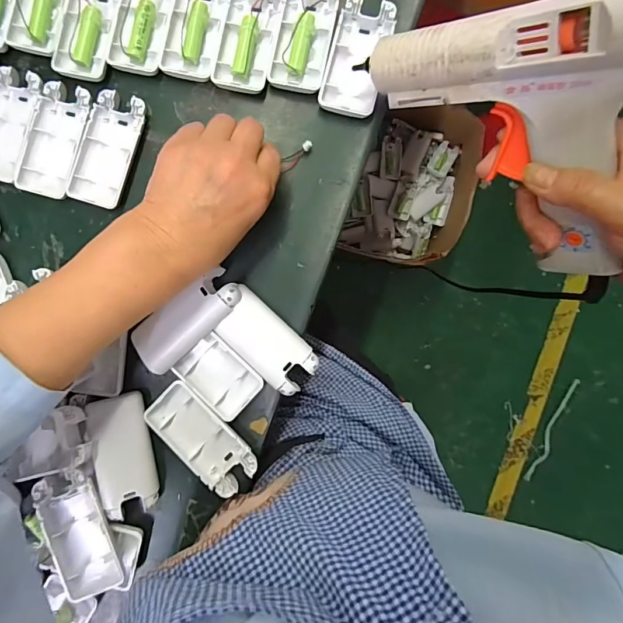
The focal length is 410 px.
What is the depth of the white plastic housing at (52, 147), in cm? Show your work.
Opposite edges: (61, 83), (30, 193)
Real size ≈ 9.9 cm
Size in pixels = √((61 - 30)² + (193 - 83)²) = 114 px
Depth = focal length × real size / size in pixels = 410 × 9.9 / 114 = 35.6 cm
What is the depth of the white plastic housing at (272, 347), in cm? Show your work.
Opposite edges: (235, 287), (318, 363)
Real size ≈ 9.2 cm
Size in pixels = √((318 - 235)² + (363 - 287)²) = 113 px
Depth = focal length × real size / size in pixels = 410 × 9.2 / 113 = 33.4 cm
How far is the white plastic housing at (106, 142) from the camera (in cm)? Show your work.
Opposite edges: (133, 95), (97, 206)
Real size ≈ 9.9 cm
Size in pixels = √((133 - 97)² + (206 - 95)²) = 117 px
Depth = focal length × real size / size in pixels = 410 × 9.9 / 117 = 34.7 cm
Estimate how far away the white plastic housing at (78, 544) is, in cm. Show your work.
Opposite edges: (54, 475), (96, 596)
Real size ≈ 10.0 cm
Size in pixels = √((96 - 54)² + (596 - 475)²) = 128 px
Depth = focal length × real size / size in pixels = 410 × 10.0 / 128 = 32.0 cm
